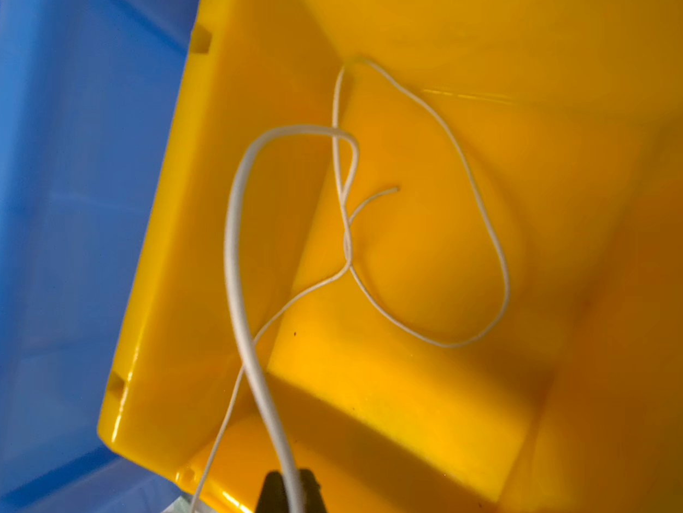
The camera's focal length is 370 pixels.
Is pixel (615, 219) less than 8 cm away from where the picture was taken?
No
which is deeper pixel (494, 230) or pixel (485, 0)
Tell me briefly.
pixel (494, 230)
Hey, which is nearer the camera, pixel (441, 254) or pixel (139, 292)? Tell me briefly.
Pixel (139, 292), it seems.
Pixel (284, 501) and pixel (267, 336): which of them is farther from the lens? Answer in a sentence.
The more distant is pixel (267, 336).
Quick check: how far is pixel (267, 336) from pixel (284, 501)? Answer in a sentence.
They're about 8.1 cm apart.
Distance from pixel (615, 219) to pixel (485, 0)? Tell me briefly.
Roughly 7.6 cm.
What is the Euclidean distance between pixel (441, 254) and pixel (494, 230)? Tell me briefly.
Estimated: 1.8 cm.
